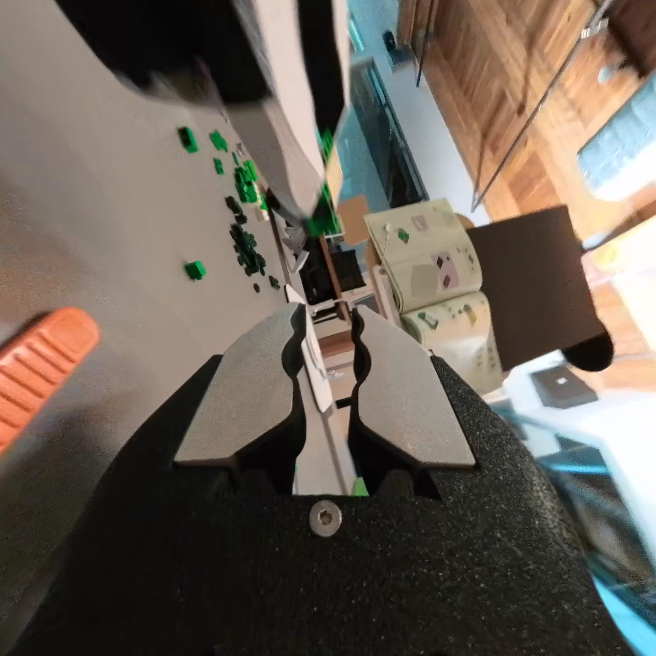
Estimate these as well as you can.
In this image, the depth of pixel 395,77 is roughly 461.0 centimeters.
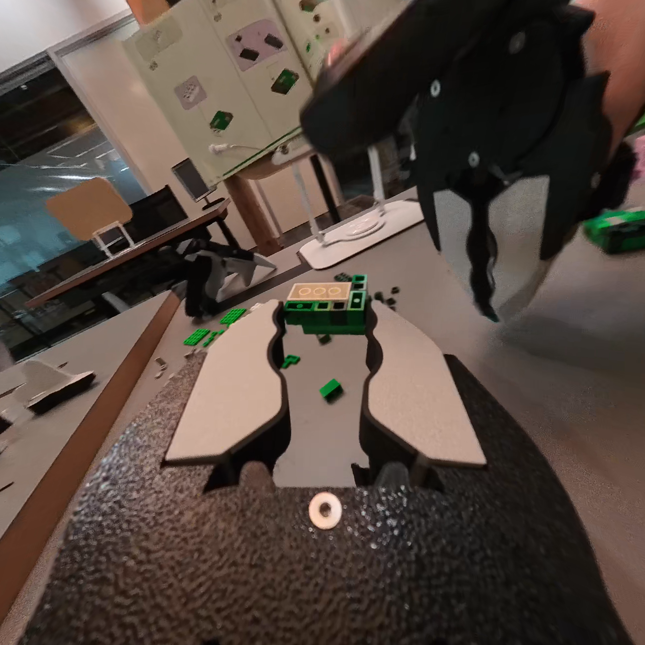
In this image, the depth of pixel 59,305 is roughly 384.9 centimeters.
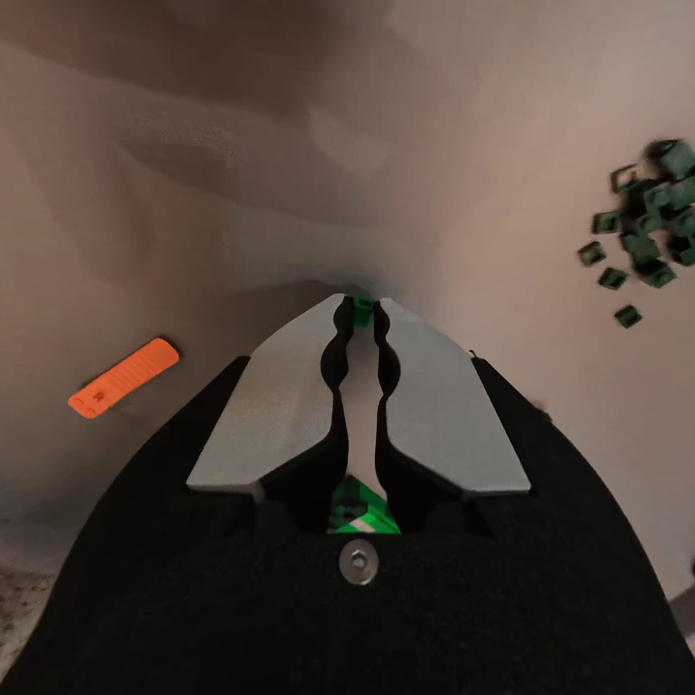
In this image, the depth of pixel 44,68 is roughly 12.3 centimeters.
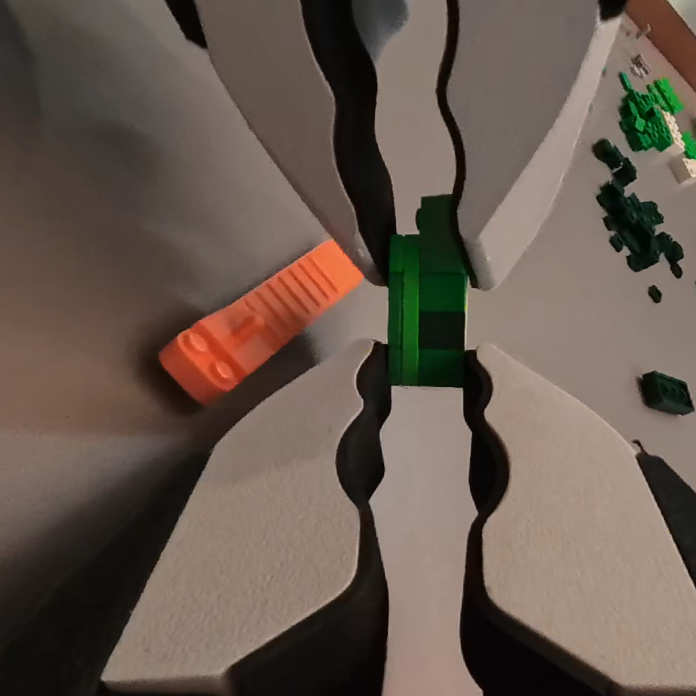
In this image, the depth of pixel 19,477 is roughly 11.5 centimeters.
